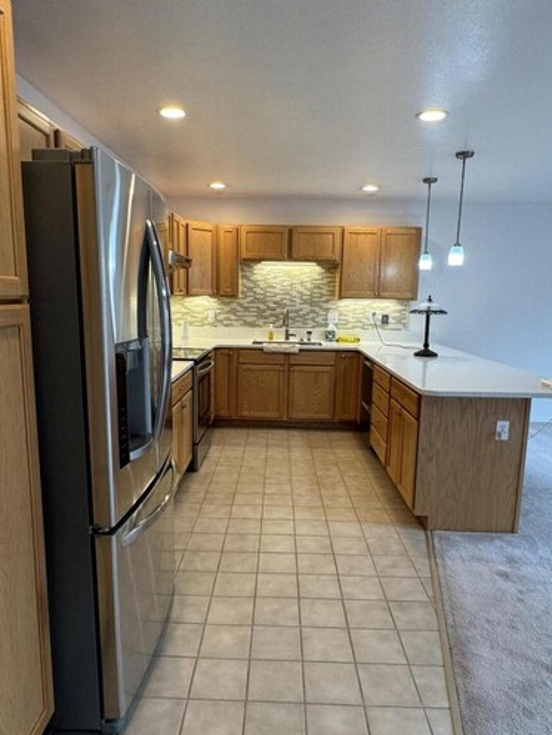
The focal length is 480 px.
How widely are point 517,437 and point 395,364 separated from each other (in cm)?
116

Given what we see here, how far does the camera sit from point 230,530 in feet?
9.69

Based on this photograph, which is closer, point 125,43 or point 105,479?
point 105,479

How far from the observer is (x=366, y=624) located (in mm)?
2116

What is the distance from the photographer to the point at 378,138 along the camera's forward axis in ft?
11.2

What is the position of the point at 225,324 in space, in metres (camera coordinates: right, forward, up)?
(-0.62, 5.82, 0.50)

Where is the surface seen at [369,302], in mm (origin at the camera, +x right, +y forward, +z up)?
(1089, 5811, 760)

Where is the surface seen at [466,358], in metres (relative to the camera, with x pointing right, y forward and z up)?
(1.68, 4.35, 0.07)

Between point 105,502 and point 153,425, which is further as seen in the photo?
point 153,425

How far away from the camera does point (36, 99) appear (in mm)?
2774

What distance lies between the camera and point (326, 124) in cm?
316

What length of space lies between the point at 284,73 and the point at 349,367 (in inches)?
128

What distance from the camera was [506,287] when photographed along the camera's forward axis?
5772 millimetres

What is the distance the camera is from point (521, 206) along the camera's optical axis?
18.7 ft

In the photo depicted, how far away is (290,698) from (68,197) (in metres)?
1.80

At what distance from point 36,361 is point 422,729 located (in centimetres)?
171

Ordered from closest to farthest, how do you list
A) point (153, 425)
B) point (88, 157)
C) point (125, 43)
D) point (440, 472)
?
point (88, 157), point (153, 425), point (125, 43), point (440, 472)

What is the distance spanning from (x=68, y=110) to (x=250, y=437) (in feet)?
10.7

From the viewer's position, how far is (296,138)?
3.43 metres

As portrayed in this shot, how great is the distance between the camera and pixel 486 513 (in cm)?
298

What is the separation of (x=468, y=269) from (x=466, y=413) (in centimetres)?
336

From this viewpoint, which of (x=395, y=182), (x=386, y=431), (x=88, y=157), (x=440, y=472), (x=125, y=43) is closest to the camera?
(x=88, y=157)

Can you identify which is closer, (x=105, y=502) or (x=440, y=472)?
(x=105, y=502)
